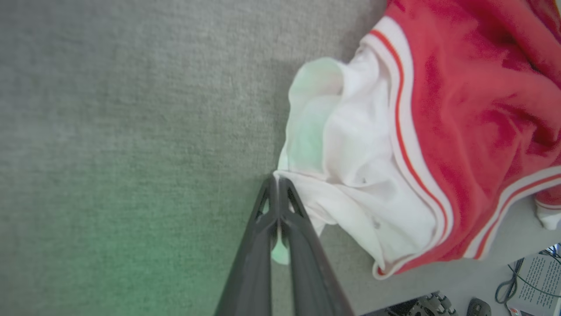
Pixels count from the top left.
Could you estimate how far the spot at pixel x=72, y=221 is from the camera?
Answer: 86 mm.
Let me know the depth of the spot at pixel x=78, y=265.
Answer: 89 mm.
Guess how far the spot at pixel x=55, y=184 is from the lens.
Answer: 83 mm.
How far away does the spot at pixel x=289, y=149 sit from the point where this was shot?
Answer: 107 mm.
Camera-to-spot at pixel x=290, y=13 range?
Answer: 102 mm.
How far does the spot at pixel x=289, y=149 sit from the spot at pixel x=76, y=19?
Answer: 103 mm.
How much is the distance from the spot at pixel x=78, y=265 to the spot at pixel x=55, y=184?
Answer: 38 mm.
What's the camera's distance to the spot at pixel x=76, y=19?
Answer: 79 mm.
